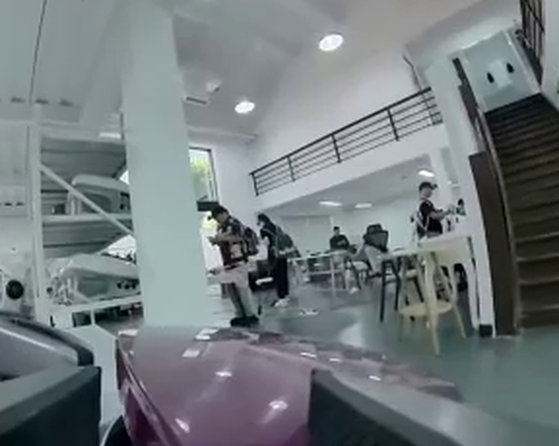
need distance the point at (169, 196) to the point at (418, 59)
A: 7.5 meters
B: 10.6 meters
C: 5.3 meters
A
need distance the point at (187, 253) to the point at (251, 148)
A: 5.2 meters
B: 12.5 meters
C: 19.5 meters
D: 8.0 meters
D
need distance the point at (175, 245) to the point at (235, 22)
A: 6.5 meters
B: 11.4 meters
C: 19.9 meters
A
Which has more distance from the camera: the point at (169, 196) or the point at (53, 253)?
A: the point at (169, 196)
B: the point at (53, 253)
B
